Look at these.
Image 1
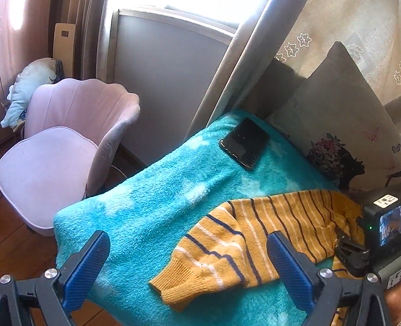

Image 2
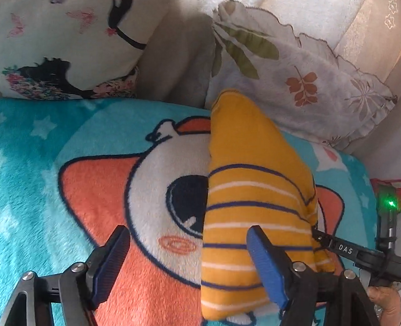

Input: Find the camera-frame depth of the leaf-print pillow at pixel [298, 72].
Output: The camera is 27.3 centimetres from the leaf-print pillow at pixel [298, 72].
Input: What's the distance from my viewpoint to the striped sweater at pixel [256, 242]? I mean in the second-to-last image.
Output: 23.9 centimetres, roughly.
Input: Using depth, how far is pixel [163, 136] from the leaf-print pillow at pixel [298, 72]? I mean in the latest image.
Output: Roughly 25.8 centimetres in a straight line.
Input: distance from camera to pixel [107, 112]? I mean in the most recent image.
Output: 29.2 centimetres from the camera.
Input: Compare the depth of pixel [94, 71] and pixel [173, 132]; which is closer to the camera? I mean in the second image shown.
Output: Pixel [94, 71] sits closer.
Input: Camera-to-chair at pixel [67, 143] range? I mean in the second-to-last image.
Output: I'd estimate 60.3 centimetres.
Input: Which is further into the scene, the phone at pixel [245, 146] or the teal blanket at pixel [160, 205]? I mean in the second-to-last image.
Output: The phone is further away.
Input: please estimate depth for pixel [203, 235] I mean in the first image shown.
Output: About 21.9 centimetres from the camera.
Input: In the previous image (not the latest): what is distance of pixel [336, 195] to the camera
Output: It's 38.1 centimetres away.
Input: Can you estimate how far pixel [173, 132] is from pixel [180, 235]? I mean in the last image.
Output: approx 16.5 centimetres
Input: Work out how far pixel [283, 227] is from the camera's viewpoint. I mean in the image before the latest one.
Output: Pixel [283, 227] sits about 27.0 centimetres away.
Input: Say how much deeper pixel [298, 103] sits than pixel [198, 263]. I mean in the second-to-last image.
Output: Depth difference is 18.9 centimetres.
